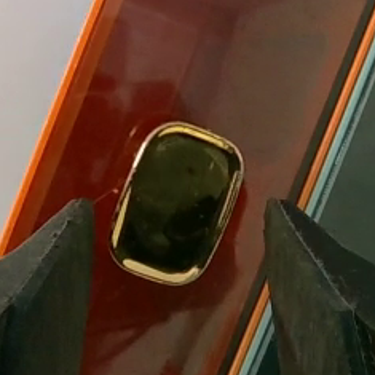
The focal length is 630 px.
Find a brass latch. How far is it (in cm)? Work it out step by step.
Pixel: (176, 205)
Edge pixels: (145, 278), (206, 130)
Size in the image = √((206 − 145)² + (278 − 130)²) = 160 px
Real size ≈ 3.8 cm
Depth = focal length × real size / size in the image = 630 × 3.8 / 160 = 15.0 cm
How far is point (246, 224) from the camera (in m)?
0.155
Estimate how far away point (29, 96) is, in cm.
49.2
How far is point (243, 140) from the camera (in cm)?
15.3
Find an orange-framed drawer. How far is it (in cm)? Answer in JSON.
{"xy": [224, 36], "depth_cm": 15.1}
